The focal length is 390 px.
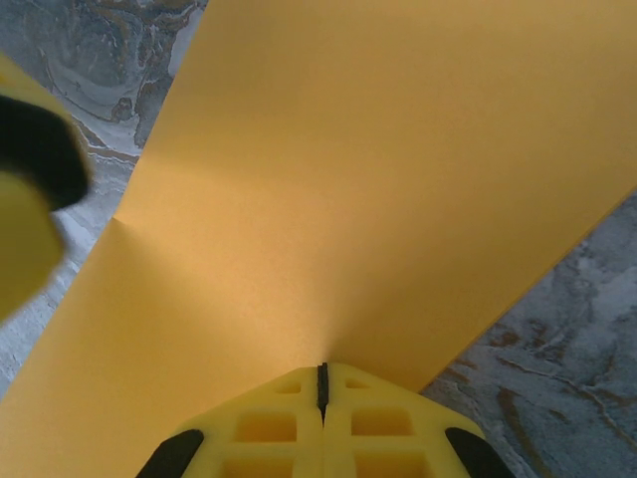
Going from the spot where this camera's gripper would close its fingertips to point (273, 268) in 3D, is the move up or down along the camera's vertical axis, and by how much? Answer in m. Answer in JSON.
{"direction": "up", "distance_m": 0.028}

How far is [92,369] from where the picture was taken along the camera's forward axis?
134 mm

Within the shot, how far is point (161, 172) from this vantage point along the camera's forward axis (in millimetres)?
109

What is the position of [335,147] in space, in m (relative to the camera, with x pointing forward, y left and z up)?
(0.085, -0.003, 0.020)

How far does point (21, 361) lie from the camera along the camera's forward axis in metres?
0.17

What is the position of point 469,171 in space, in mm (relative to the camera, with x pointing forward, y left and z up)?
(73, -28, 13)

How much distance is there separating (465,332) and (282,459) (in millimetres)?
43

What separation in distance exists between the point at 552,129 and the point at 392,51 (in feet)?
0.11

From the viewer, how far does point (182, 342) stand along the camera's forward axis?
115 millimetres

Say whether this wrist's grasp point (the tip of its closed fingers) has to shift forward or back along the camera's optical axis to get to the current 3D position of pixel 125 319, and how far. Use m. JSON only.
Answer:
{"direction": "forward", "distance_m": 0.031}

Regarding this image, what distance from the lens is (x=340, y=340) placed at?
91 mm

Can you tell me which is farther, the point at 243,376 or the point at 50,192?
the point at 243,376

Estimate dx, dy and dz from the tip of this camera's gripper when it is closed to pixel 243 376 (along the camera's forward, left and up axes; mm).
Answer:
(13, 22, -2)

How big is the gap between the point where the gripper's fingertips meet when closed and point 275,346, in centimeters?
1.6

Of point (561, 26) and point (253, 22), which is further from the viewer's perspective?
point (253, 22)

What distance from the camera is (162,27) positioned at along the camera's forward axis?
0.338 ft

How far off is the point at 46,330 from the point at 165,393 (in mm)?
61

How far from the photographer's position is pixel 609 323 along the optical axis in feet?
0.22

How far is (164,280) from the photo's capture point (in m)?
0.11

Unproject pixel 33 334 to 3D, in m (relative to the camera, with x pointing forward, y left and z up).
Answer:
(0.159, 0.118, -0.039)

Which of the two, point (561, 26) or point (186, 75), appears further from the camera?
point (186, 75)

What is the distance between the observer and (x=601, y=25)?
0.06 metres

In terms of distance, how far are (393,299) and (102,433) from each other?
120mm

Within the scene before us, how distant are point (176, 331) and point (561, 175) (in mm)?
105

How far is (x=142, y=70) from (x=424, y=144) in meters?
0.08
